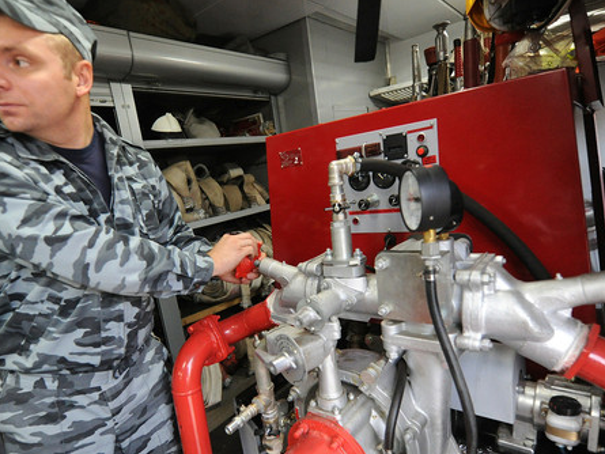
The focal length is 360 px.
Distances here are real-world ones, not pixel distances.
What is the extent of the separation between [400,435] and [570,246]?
602mm

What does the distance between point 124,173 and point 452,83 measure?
1431 millimetres

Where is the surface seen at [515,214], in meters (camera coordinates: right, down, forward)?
(0.54, -0.03, 0.95)

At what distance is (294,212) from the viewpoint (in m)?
1.34

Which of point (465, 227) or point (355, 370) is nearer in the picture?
point (355, 370)

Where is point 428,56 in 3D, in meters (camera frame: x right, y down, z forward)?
(0.60, -0.82, 1.81)

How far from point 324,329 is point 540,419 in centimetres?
51

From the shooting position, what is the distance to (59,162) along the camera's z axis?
93 cm

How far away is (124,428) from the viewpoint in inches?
40.3

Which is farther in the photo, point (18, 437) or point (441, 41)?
point (441, 41)

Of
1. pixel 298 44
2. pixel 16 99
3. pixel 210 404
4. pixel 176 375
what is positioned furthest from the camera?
pixel 298 44

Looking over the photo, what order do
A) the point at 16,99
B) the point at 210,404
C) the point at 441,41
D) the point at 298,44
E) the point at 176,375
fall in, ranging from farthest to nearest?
the point at 298,44
the point at 210,404
the point at 441,41
the point at 176,375
the point at 16,99

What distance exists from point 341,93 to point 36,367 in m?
3.15

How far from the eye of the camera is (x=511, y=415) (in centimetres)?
79

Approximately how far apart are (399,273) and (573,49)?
1040 millimetres

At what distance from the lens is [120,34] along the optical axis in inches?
77.4

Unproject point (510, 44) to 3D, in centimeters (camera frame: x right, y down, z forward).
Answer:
(68, -60, 125)

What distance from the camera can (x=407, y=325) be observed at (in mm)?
736

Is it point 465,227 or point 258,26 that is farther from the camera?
point 258,26

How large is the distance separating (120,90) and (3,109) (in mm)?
1402

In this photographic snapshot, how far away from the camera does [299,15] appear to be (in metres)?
2.98

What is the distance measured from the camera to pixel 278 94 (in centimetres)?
315

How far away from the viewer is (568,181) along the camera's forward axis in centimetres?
88
